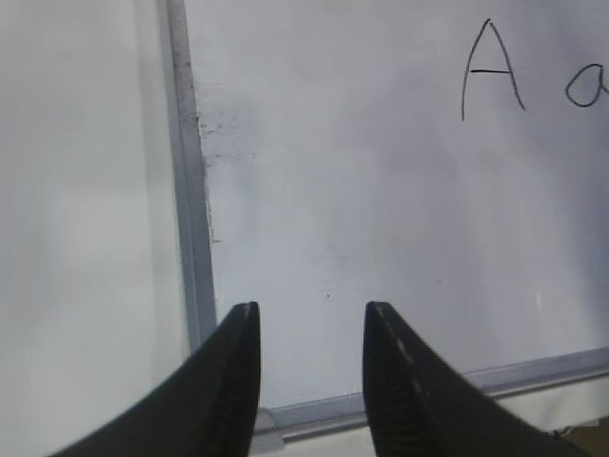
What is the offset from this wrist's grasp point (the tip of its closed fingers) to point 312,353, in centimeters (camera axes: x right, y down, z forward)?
(0.2, 4.9, 14.7)

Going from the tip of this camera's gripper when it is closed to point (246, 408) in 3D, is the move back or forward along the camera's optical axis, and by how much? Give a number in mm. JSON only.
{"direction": "back", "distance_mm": 22}

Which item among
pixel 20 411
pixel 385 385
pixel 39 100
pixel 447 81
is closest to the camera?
pixel 385 385

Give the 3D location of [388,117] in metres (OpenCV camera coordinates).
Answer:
(0.057, -0.065, 0.321)

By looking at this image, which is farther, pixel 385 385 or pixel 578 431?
pixel 578 431

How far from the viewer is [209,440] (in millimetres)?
65

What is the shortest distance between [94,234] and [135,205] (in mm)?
27

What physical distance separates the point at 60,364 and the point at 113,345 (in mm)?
26

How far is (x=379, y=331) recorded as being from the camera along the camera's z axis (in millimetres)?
99

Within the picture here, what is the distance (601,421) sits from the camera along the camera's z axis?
1.002 ft

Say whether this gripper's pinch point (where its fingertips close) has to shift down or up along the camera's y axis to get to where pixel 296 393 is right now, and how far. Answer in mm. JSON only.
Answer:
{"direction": "down", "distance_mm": 68}

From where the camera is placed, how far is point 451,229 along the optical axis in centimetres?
30.9

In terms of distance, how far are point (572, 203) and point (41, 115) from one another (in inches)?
13.89

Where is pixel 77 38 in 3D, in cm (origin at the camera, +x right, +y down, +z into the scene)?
(-13.9, -10.6, 28.9)

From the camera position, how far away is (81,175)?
267 millimetres

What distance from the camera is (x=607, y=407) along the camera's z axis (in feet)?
1.01

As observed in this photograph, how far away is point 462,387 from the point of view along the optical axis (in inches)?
3.11

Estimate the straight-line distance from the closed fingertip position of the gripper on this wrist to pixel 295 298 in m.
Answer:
0.15

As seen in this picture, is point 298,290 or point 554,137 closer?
point 298,290

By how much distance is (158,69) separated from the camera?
295 mm

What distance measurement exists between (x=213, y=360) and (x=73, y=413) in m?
0.19

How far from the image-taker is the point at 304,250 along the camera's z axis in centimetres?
28.2

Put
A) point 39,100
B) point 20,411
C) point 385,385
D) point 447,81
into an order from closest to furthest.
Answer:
point 385,385, point 20,411, point 39,100, point 447,81

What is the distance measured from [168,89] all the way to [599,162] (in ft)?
1.03

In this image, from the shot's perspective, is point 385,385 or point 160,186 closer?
point 385,385

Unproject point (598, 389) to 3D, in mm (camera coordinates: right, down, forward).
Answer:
(191, 115, 307)

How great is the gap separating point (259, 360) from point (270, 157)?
195 millimetres
